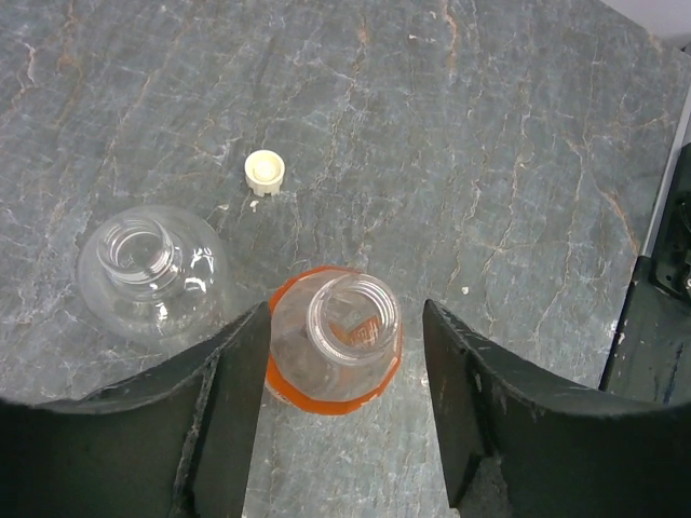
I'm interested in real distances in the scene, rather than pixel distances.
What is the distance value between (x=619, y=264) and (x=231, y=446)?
44.6cm

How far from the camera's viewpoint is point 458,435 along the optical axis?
0.103 metres

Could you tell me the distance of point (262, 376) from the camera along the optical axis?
134mm

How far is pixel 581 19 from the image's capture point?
1.745 feet

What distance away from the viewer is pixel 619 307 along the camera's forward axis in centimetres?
41.2

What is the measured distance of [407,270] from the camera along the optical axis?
37.9 centimetres

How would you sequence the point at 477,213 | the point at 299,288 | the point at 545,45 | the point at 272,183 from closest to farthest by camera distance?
the point at 299,288, the point at 272,183, the point at 477,213, the point at 545,45

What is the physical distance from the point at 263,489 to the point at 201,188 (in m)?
0.245

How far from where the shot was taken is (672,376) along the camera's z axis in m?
0.397

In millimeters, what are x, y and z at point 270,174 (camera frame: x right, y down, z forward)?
(-68, -72, 354)

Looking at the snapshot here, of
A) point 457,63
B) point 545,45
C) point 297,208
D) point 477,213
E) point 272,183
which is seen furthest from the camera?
point 545,45

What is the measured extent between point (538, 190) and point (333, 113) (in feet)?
0.734

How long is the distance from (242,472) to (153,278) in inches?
4.16

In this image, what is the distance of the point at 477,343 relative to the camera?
0.352ft

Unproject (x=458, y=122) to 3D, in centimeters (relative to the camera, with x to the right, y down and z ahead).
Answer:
(11.1, -14.5, 44.1)

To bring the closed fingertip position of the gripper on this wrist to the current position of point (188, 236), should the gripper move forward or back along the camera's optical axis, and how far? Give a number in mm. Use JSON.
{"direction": "forward", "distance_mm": 55}

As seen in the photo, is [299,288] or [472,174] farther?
[472,174]

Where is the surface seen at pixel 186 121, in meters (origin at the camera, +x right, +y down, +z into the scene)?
(-0.150, -0.126, 0.380)

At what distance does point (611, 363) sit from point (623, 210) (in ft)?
0.550

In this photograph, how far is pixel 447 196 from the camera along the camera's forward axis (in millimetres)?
411

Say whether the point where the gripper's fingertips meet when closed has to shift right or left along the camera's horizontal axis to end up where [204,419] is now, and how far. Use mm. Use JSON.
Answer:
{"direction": "left", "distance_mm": 27}

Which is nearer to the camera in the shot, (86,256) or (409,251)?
(86,256)

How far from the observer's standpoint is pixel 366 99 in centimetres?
42.7

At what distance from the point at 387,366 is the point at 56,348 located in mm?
271

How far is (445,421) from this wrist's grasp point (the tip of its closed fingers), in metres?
0.050

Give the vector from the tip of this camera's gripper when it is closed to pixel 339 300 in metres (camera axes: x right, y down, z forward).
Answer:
(-0.002, -0.005, -0.008)

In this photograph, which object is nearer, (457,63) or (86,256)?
(86,256)
